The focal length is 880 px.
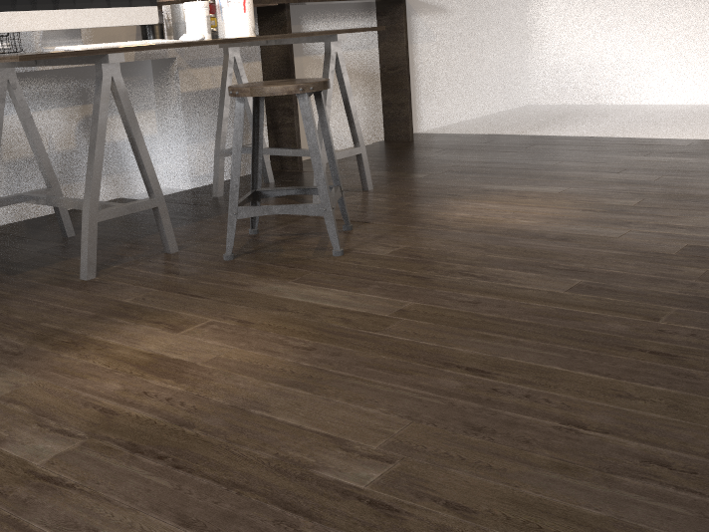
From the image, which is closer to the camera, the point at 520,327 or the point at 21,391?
the point at 21,391

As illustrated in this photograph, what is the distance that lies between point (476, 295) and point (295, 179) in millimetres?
1947

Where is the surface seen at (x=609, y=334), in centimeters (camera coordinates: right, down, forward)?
(54, 14, 189)

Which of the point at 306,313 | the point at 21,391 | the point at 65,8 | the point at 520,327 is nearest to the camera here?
the point at 21,391

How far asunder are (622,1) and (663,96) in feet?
2.30

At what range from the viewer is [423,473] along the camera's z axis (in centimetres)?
138

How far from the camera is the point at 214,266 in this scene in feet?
8.67

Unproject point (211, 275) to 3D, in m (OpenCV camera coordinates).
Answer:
(-0.41, 0.03, 2.55)

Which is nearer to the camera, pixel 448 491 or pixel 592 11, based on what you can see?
pixel 448 491

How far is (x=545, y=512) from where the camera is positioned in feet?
4.11

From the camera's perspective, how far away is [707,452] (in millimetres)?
1379

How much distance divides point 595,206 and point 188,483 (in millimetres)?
2054

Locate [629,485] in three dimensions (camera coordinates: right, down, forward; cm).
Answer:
(40, 31, 130)

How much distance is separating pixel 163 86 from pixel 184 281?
169 cm

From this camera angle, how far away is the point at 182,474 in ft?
4.70

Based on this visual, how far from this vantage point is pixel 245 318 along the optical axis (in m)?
2.15

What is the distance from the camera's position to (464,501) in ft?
4.25

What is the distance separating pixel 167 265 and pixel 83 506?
139 centimetres

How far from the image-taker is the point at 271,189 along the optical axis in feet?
9.64

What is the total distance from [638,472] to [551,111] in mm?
4932

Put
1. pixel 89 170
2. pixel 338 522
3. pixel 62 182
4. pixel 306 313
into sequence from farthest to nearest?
1. pixel 62 182
2. pixel 89 170
3. pixel 306 313
4. pixel 338 522

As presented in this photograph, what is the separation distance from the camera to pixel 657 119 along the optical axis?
5.20 meters

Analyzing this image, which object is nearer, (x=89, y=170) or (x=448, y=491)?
(x=448, y=491)
